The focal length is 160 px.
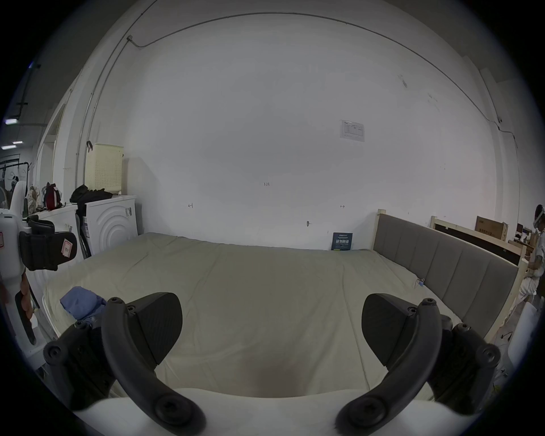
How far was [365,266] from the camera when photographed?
2.774 ft

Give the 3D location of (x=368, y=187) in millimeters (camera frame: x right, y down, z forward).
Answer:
(781, -254, 1163)

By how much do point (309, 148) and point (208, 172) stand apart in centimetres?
81.9

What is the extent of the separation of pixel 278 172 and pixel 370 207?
0.82 meters

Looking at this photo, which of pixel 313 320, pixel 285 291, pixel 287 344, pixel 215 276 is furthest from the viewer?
pixel 215 276

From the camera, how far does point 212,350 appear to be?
1.067 feet

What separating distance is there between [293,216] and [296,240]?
19.6 cm

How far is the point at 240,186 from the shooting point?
120.7 centimetres

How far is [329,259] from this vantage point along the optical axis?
970mm

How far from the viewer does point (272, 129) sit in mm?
1123

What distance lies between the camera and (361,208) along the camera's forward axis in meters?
1.20

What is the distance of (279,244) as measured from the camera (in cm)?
127.0

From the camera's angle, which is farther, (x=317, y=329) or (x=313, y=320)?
(x=313, y=320)

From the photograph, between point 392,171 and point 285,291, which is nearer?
point 285,291

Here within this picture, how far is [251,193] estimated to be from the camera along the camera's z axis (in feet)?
3.97

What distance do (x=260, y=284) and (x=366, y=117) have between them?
58.51 inches

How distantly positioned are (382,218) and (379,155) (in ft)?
1.78

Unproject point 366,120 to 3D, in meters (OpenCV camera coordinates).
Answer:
(0.800, -0.837, 1.059)

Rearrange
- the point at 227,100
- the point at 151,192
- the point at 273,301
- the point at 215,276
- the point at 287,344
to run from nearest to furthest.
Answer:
the point at 287,344 → the point at 273,301 → the point at 215,276 → the point at 227,100 → the point at 151,192

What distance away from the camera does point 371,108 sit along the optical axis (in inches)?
40.64

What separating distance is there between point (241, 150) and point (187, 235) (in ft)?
2.79

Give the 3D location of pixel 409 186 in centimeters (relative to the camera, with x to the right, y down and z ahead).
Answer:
(127.8, -29.4, 113.6)

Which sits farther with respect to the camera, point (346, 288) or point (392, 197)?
point (392, 197)
